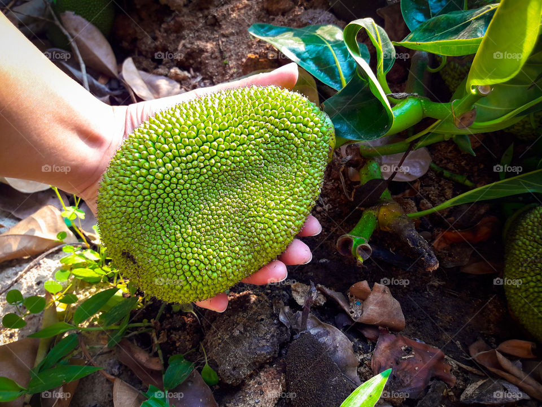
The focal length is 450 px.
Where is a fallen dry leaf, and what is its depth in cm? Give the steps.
Position in the image: (409, 363)
Edges: (374, 350), (454, 382)
Span in the image = sqrt((454 - 374)^2 + (382 - 350)^2) = 86 px
True span: about 6.3 cm
Depth = focal length * true span / span in the image = 450 * 6.3 / 86 = 33.0 cm
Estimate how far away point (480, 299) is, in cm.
37.8
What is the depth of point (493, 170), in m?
0.398
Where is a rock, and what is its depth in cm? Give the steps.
Position in the image: (243, 336)
Edges: (218, 375), (266, 299)
Span in the image = sqrt((266 - 218)^2 + (375 - 299)^2) = 90 px
True span: about 6.8 cm
Depth = focal length * true span / span in the image = 450 * 6.8 / 90 = 34.0 cm
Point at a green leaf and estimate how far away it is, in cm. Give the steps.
Position in the image: (313, 50)
Edges: (253, 25), (354, 69)
Span in the image = sqrt((354 - 253)^2 + (69 - 25)^2) = 110 px
True span: about 9.5 cm
Depth = focal length * true span / span in the image = 450 * 9.5 / 110 = 38.9 cm
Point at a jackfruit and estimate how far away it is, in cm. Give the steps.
Position in the image: (213, 190)
Edges: (114, 263), (319, 110)
Span in the image = sqrt((319 - 114)^2 + (263 - 110)^2) = 256 px
True span: about 17.5 cm
Depth = focal length * true span / span in the image = 450 * 17.5 / 256 = 30.8 cm
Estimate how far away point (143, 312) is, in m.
0.380
